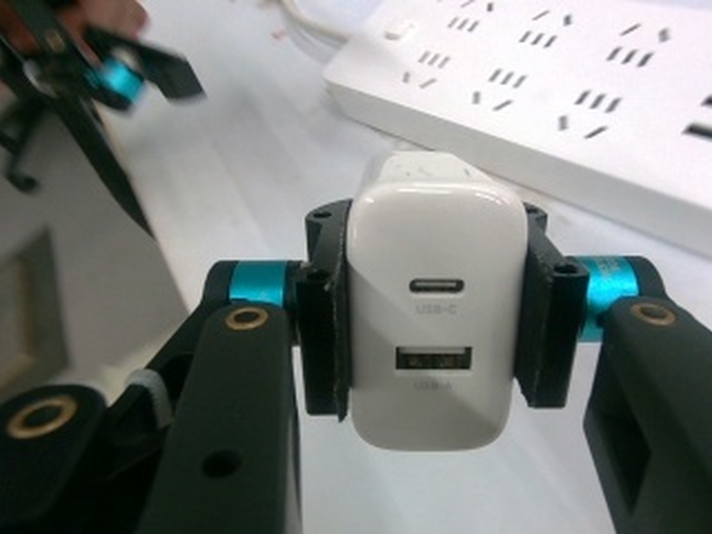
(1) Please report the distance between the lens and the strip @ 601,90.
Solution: 18.7 centimetres
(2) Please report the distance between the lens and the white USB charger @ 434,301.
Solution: 9.4 centimetres
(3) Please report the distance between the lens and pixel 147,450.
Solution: 6.2 centimetres
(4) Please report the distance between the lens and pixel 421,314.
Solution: 9.5 centimetres
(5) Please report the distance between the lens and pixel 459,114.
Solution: 21.1 centimetres
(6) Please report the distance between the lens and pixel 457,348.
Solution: 9.6 centimetres
